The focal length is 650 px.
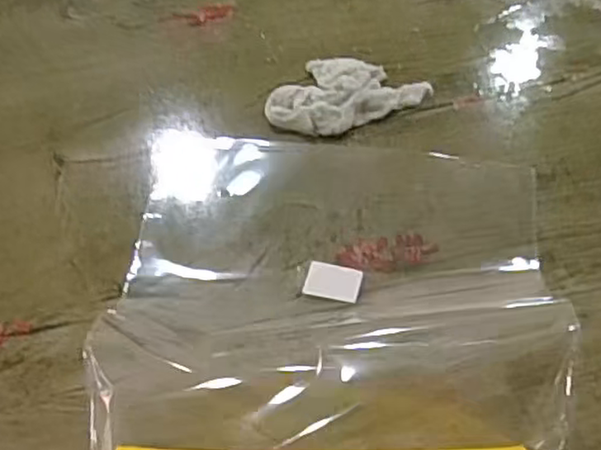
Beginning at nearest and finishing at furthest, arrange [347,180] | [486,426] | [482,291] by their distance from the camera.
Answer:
[486,426] → [482,291] → [347,180]

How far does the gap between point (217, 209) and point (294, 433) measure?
0.18 metres

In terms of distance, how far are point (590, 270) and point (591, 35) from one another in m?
0.24

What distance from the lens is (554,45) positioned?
1.944 feet

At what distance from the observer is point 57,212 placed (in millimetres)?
507

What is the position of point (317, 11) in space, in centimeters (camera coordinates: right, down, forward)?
(1.6, -19.1, 62.0)

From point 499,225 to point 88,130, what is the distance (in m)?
0.34

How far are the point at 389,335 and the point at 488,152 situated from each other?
0.19 metres

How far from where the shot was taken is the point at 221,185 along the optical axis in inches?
20.43

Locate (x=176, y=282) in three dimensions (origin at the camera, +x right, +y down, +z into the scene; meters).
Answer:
(-0.090, 0.043, 0.474)

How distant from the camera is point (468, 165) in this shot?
529 mm

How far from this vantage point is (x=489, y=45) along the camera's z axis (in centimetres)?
59.7

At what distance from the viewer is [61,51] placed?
59.0 cm

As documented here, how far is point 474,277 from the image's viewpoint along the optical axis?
0.47 meters

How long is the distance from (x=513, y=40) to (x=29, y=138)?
16.69 inches

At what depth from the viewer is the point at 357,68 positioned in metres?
0.56

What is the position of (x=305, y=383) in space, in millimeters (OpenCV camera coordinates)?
(3, 107, 429)

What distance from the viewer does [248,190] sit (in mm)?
517

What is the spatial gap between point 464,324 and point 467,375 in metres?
0.03

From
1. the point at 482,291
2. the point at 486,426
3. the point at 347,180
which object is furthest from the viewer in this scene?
the point at 347,180

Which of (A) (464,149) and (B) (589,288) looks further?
(A) (464,149)

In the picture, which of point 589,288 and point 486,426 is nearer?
point 486,426

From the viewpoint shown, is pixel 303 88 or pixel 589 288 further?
pixel 303 88
